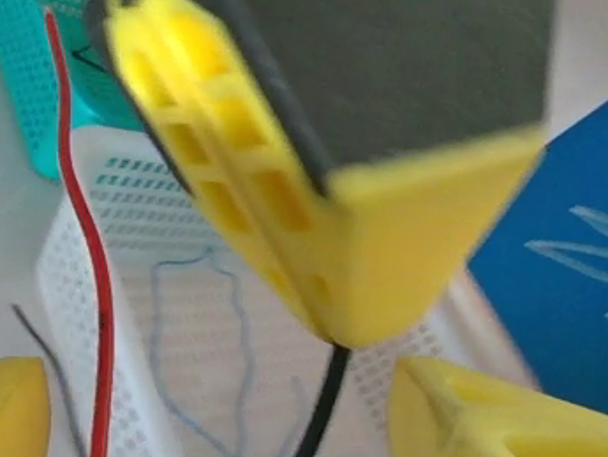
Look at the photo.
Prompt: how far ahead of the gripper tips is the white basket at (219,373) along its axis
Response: Roughly 30.9cm.

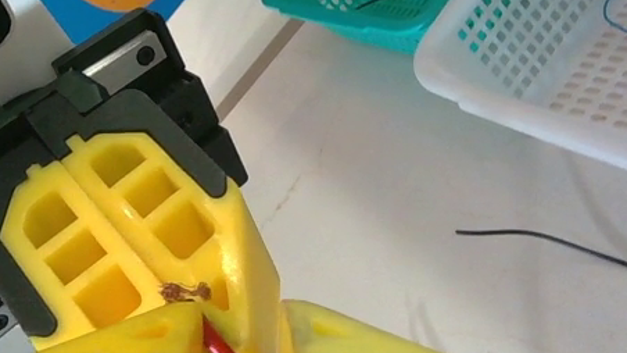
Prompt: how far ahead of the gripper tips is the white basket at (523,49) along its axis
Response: Roughly 32.7cm.

